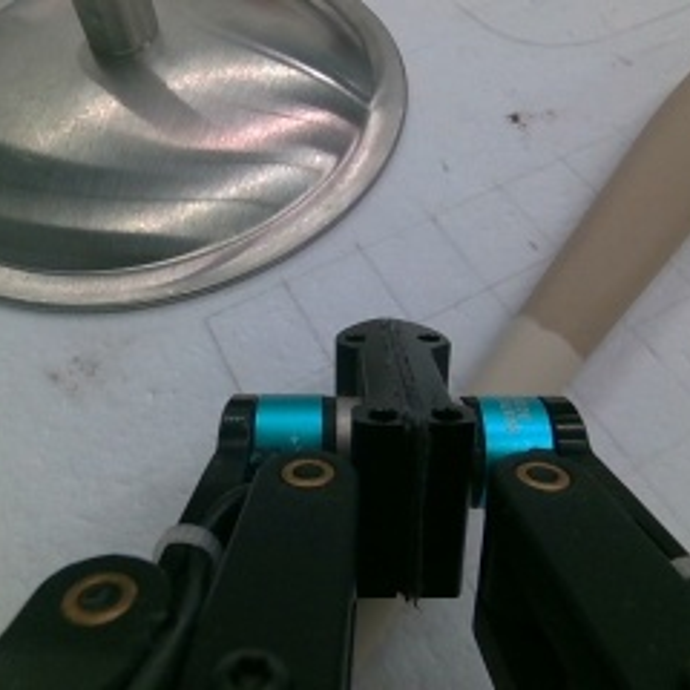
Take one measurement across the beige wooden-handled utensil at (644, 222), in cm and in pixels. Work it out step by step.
Real span: about 2.0 cm
Edges: (603, 190), (675, 247)
Span in pixels = sqrt((675 - 603)^2 + (247 - 190)^2) = 92 px
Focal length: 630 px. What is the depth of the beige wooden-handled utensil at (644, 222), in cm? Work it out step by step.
Distance from the camera = focal length * real span / span in pixels = 630 * 2.0 / 92 = 13.7 cm
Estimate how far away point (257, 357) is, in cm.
13.3
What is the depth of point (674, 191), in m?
0.139
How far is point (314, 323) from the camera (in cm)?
13.7
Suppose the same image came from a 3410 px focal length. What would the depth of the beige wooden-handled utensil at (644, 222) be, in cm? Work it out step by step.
Distance from the camera = focal length * real span / span in pixels = 3410 * 2.0 / 92 = 74.1 cm
